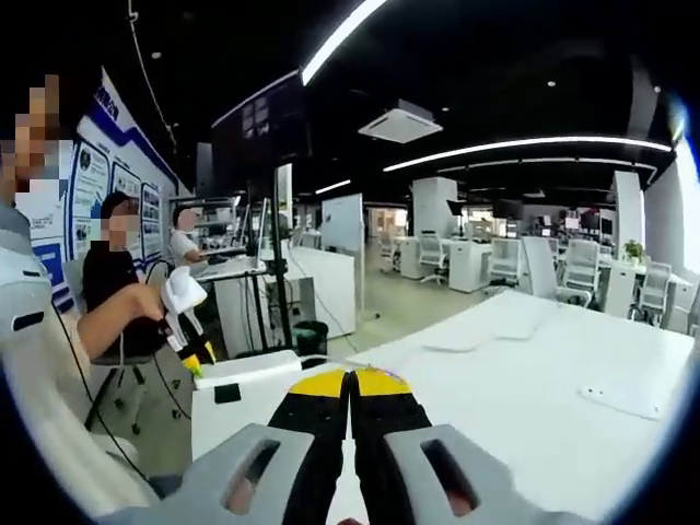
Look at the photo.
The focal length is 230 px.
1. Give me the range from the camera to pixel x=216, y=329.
Its depth is about 219.9 cm.
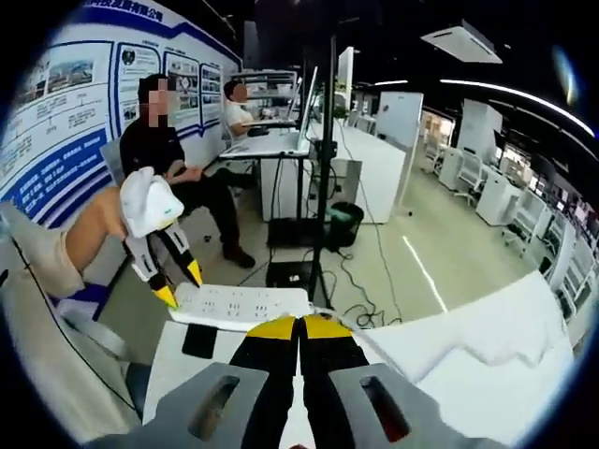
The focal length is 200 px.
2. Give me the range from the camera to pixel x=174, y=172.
Its depth is about 98.6 cm.
